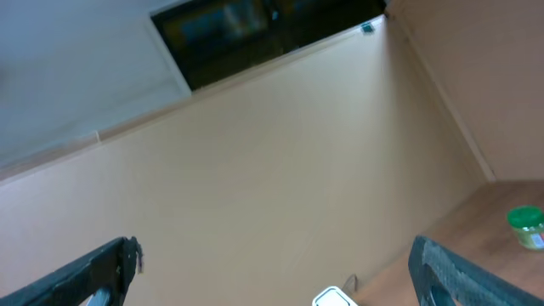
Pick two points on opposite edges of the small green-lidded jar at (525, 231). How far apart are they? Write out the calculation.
Actual span ≈ 10.1 cm
Endpoints: (525, 206), (525, 247)
Apparent span = 247 - 206 = 41 px
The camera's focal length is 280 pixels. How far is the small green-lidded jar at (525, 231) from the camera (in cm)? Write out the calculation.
Distance = focal length × actual span / apparent span = 280 × 10.1 / 41 = 69.0 cm
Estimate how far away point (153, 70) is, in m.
2.235
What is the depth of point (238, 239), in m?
0.791
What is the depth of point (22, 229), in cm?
65.8
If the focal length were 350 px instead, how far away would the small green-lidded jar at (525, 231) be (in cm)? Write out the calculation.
Distance = focal length × actual span / apparent span = 350 × 10.1 / 41 = 86.2 cm
